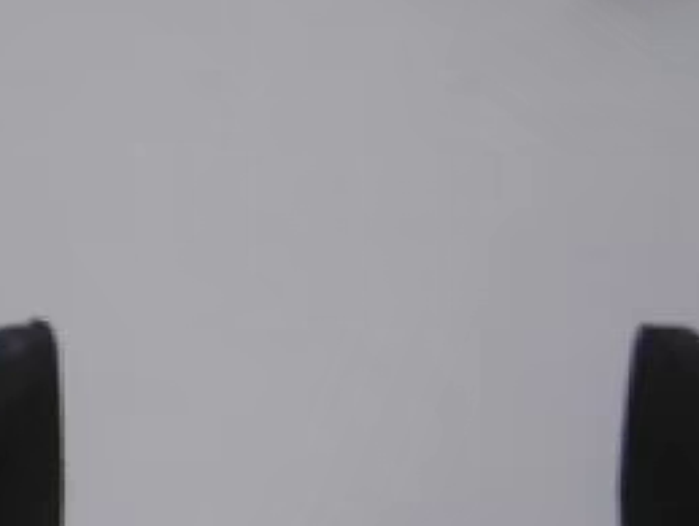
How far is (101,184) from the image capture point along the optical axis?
0.426 metres

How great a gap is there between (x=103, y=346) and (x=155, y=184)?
6.0cm

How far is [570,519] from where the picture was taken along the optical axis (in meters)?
0.375

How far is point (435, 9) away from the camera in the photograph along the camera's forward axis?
47.9cm

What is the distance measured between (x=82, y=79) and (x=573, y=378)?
191 mm

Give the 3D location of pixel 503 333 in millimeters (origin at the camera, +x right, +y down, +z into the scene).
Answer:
(46, 20, 406)

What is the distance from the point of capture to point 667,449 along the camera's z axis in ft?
0.358

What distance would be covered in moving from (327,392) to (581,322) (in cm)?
8.1

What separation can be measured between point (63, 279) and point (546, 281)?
0.148 metres

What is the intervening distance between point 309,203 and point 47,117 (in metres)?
0.094

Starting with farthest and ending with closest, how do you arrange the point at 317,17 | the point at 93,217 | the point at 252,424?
the point at 317,17, the point at 93,217, the point at 252,424

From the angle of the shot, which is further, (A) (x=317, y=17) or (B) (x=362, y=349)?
(A) (x=317, y=17)

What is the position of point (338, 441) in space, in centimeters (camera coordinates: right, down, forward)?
(-0.3, 4.9, 38.3)

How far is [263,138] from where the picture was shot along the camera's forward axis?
0.440 m

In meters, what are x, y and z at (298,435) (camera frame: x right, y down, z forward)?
(-0.015, 0.048, 0.383)

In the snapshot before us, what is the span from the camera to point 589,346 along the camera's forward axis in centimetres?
40.5

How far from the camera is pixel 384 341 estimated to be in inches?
15.80

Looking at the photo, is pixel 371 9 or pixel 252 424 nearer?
pixel 252 424

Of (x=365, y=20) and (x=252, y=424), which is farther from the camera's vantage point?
(x=365, y=20)

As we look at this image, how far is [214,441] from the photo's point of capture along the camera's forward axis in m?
0.381

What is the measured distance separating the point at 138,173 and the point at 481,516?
15.2cm

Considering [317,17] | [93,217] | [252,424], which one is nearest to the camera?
[252,424]

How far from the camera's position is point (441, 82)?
1.508 feet
